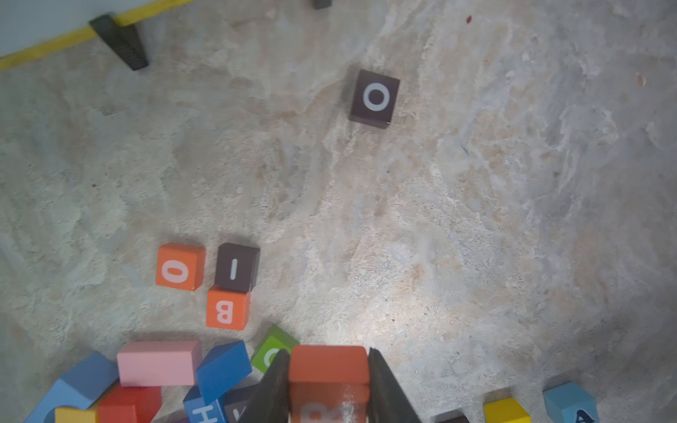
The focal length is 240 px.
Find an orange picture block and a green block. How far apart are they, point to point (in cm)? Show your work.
Orange picture block: at (226, 303), depth ≈ 18.1 cm
Green block: at (278, 339), depth ≈ 18.9 cm
Offset in the image plane ≈ 4.8 cm
Depth offset = 18.9 − 18.1 = 0.8 cm
Total distance = √(offset in the image plane² + depth offset²) = √(4.8² + 0.8²) = 4.9 cm
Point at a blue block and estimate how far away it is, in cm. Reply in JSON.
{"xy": [569, 403], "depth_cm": 20.7}
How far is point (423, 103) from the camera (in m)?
0.18
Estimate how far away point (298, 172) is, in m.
0.18
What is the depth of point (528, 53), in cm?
17.5
